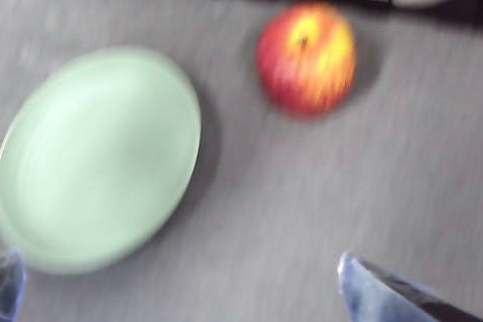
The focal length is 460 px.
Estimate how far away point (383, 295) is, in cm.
11.0
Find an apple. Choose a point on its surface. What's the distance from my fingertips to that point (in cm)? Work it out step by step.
Where the fingertips would meet: at (184, 265), depth ~ 13.4 cm
Apple: at (305, 47), depth ~ 32.2 cm
Forward = object depth - fingertip depth = 32.2 - 13.4 = 18.8 cm
Right of the fingertips ~ 8.4 cm
Down from the fingertips ~ -11.6 cm
Distance = sqrt(forward**2 + right**2 + down**2) = sqrt(18.8**2 + 8.4**2 + (-11.6)**2) = 23.6 cm
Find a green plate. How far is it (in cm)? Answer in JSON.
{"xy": [98, 152], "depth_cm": 43.2}
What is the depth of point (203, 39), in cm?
44.3
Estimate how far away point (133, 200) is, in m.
0.397
